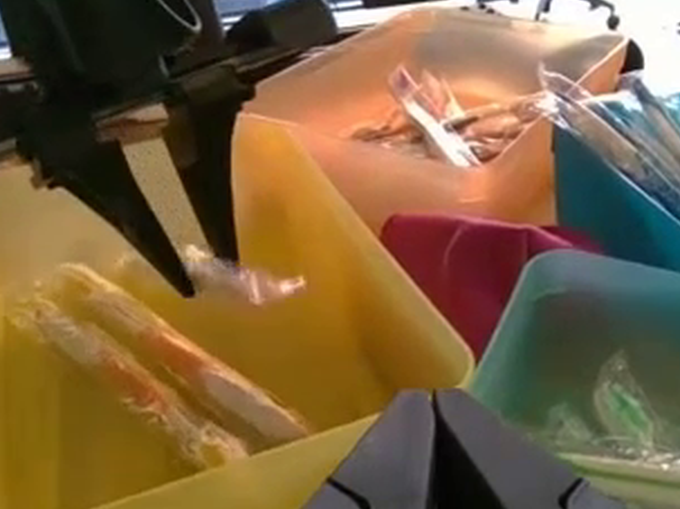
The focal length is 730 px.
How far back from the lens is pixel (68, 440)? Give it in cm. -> 32.2 centimetres
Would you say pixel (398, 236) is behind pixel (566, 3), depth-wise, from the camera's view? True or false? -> False
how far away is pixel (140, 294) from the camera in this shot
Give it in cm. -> 41.2 centimetres
